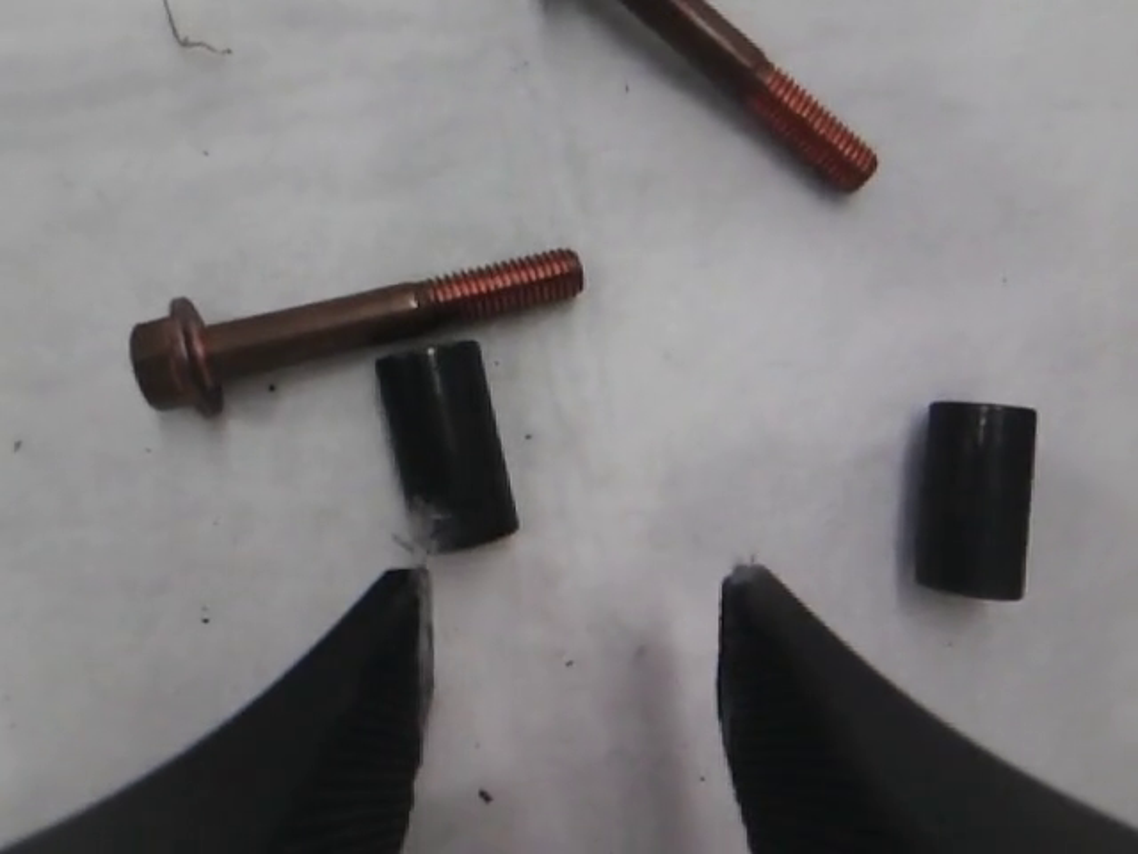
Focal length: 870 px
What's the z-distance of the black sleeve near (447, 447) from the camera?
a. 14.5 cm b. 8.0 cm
a.
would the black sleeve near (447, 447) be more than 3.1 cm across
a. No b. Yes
a.
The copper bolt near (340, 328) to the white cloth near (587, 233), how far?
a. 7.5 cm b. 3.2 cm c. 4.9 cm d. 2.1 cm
c.
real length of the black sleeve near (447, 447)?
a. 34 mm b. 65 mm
a.
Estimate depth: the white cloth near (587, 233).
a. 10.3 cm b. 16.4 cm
b.
